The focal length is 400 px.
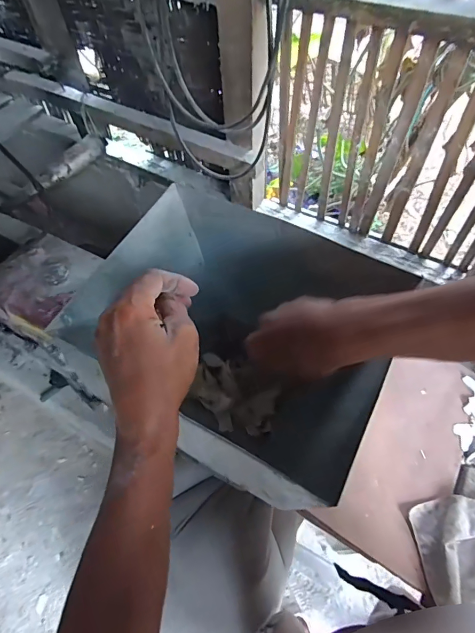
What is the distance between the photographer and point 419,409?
0.559m

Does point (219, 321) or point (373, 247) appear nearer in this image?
point (219, 321)

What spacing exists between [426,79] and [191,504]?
985 mm

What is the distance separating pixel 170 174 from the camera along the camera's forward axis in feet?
4.599

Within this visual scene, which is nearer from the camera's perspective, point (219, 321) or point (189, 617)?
point (219, 321)

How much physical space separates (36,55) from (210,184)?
24.35 inches

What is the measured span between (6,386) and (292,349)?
1517 mm

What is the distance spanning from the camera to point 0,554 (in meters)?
1.226

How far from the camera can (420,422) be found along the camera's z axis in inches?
21.71

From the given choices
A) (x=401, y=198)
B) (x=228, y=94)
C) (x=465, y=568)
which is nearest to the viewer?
(x=465, y=568)

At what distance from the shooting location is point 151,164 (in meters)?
1.412

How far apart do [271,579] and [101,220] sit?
1597mm

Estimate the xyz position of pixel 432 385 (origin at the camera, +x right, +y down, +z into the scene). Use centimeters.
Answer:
(27.9, 9.8, 57.5)

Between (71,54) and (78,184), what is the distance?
0.545 m

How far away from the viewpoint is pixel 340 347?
0.299m

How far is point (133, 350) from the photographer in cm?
28.5

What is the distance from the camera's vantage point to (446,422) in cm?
55.6

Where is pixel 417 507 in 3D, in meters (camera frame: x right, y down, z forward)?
(0.223, 0.236, 0.496)

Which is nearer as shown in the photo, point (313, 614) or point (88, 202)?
point (313, 614)

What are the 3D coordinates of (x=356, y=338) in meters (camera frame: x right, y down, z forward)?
(0.086, 0.016, 0.289)

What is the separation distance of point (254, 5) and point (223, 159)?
15.08 inches

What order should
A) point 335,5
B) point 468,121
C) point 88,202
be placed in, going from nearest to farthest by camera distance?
point 335,5
point 468,121
point 88,202

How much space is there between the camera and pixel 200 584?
2.555 feet
